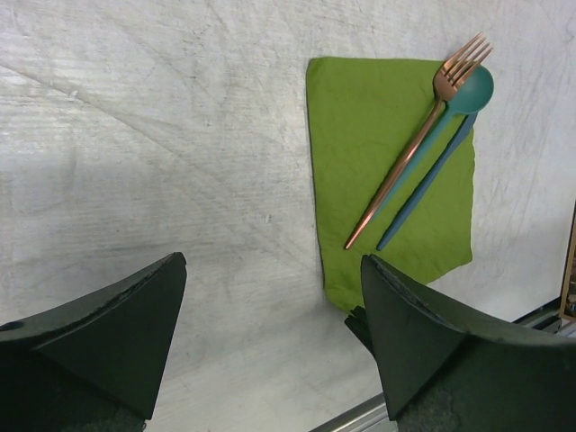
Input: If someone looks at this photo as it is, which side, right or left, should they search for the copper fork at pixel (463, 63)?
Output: Right.
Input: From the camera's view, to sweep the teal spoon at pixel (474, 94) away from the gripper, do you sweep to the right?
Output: Yes.
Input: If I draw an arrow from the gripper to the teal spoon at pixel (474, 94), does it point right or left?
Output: Right.
